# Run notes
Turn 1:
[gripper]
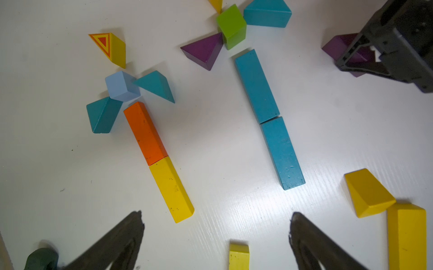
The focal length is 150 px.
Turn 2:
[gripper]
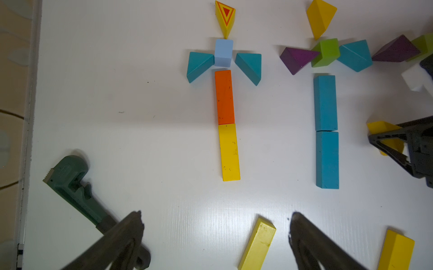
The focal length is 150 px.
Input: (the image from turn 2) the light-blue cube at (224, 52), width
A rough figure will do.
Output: 1 in
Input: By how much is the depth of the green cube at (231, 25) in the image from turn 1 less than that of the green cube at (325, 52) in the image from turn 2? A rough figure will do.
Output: 2 in
